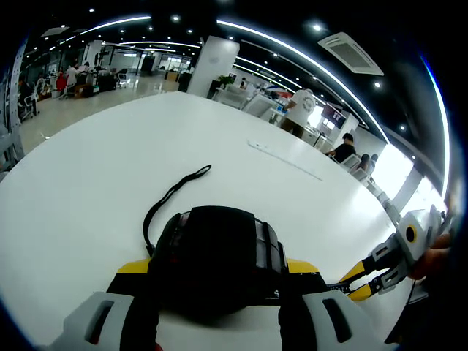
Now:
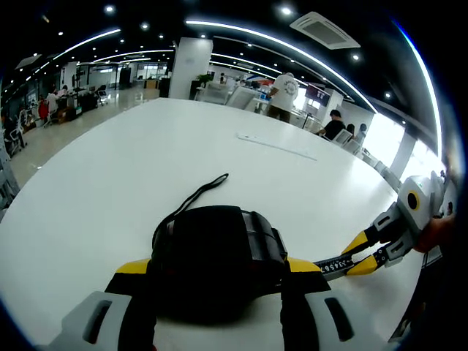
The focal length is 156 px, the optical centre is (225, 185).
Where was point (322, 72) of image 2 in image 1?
[342, 94]
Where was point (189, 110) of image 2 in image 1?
[204, 109]
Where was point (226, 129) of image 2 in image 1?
[238, 134]
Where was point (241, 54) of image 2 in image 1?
[265, 62]
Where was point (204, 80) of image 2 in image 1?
[225, 81]
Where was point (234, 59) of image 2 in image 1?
[257, 66]
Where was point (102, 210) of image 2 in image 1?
[101, 192]
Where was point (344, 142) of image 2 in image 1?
[351, 167]
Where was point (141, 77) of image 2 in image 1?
[163, 67]
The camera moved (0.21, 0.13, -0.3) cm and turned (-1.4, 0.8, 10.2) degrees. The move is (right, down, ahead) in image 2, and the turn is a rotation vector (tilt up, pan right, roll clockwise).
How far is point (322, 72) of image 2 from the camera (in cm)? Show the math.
Match in image 1: (342, 94)
Lens distortion: too large to triangulate
Estimated depth ≈ 369.6 cm
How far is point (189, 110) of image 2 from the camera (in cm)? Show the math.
Match in image 1: (204, 109)
Lens distortion: too large to triangulate
Estimated depth ≈ 60.2 cm
